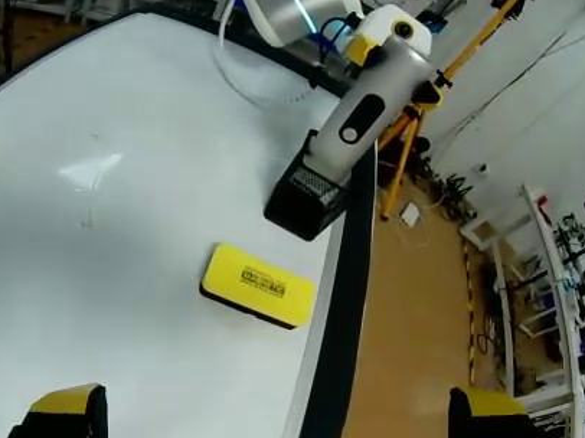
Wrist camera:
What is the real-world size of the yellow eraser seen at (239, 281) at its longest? 0.111 m
